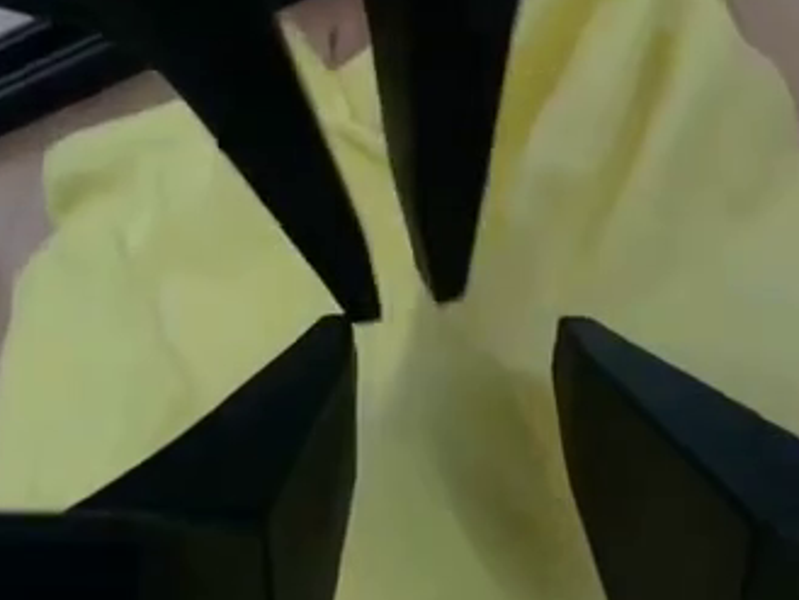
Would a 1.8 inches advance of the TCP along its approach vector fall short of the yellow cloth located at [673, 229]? Yes.
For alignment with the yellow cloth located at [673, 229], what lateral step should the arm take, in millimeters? 63 millimeters right.
